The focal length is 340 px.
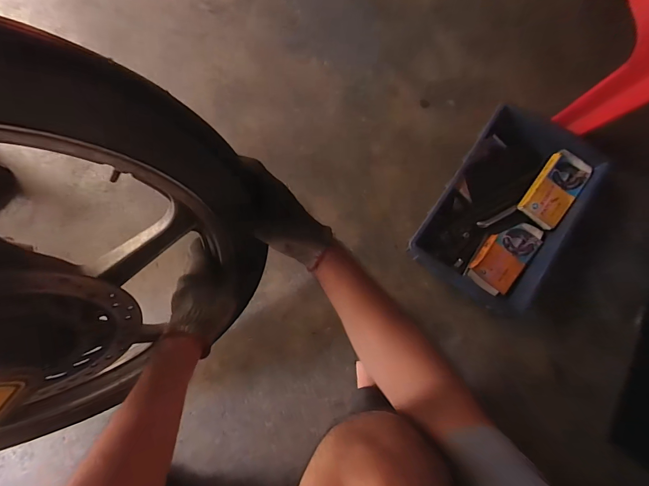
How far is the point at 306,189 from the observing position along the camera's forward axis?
30.61 inches

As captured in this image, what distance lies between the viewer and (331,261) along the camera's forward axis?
16.27 inches

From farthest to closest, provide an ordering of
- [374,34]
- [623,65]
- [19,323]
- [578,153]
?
[374,34]
[578,153]
[623,65]
[19,323]

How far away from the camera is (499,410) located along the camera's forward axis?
67.9 cm

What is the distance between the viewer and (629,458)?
627 mm

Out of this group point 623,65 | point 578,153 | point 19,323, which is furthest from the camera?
point 578,153

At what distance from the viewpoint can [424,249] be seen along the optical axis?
2.073 ft

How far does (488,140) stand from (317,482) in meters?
0.716

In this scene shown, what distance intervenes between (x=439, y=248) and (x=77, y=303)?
60.4 cm

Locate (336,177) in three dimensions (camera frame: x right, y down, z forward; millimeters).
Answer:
(27, -148, 771)

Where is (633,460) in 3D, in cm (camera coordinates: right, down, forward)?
(56.9, 40.0, 63.1)

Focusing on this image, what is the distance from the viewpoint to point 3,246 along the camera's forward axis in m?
0.305

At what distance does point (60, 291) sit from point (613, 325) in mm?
951

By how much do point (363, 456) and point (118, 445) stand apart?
0.764ft

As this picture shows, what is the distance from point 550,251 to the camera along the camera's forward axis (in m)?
0.694

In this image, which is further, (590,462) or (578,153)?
(578,153)

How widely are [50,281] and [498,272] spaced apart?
2.325 ft

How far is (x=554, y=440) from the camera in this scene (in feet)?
2.152

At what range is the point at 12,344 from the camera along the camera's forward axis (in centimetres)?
36.5

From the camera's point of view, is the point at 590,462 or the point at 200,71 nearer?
the point at 590,462

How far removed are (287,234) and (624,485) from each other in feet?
2.476

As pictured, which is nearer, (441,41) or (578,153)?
(578,153)

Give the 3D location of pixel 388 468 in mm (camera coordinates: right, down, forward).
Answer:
(43, 151, 229)
